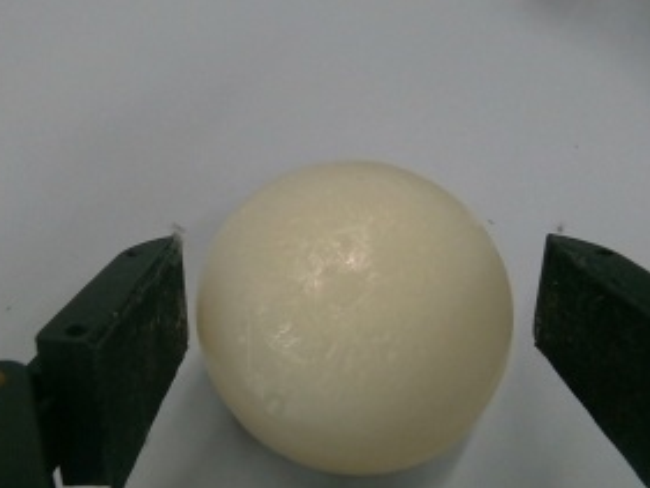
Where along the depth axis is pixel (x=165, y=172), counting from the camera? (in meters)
0.149 meters
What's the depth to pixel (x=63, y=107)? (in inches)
6.2 inches
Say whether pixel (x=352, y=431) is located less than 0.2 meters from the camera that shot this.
yes
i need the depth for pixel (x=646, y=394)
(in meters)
0.072 meters
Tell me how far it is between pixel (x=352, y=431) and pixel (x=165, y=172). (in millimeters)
97 millimeters
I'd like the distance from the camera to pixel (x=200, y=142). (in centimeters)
15.5 centimeters
